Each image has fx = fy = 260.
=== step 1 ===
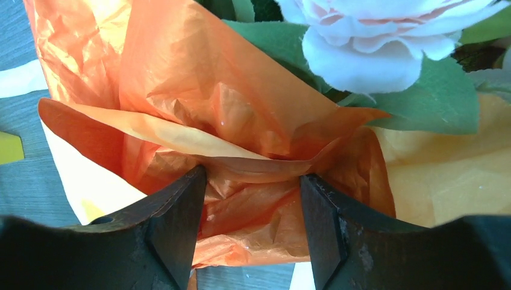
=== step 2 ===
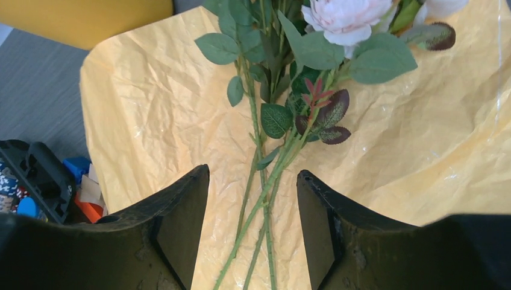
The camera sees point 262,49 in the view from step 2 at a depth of 26.7 centimeters.
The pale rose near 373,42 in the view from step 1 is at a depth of 9.4 centimeters.
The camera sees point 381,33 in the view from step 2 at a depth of 19.6 centimeters.
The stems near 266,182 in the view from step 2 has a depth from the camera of 29.7 centimeters.
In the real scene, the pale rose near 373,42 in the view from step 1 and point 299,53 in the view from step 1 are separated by 2.8 centimeters, point to point.
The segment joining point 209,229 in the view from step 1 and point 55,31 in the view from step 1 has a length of 13.9 centimeters.
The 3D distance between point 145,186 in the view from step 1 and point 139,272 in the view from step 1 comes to 7.8 centimeters.
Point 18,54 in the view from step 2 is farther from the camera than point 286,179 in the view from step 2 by 23.4 centimeters.
